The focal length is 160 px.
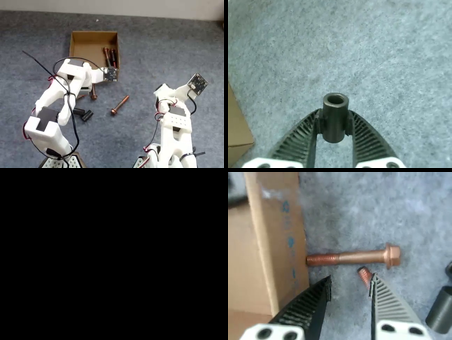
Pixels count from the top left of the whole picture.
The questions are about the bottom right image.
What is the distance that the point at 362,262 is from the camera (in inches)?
4.87

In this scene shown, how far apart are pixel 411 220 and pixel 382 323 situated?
75mm

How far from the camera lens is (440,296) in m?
0.121

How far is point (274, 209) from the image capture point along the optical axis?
0.283 ft

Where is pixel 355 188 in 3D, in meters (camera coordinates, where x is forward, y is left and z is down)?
(0.112, -0.011, -0.048)

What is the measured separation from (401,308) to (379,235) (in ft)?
0.181

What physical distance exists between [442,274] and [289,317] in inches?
4.49

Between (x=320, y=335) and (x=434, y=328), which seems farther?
(x=320, y=335)

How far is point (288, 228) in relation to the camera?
10.2cm

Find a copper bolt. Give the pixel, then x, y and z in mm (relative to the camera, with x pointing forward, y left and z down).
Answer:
(353, 257), at (123, -11, 1)

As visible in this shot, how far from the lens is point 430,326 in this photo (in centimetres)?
12.7

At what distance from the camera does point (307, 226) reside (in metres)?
0.129

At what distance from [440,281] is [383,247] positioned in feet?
0.170

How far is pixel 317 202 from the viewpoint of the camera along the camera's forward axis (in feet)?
0.395

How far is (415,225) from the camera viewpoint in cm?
11.3

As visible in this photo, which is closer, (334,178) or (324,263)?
(334,178)

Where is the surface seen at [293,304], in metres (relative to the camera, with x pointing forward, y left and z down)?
(0.095, 0.028, 0.029)
